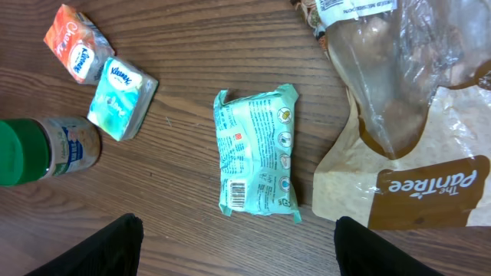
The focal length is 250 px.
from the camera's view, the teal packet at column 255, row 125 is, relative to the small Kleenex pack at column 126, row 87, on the right.
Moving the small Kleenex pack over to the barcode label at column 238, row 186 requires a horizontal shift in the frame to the right.
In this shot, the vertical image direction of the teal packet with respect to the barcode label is up.
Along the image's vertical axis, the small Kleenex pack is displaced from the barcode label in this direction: up.
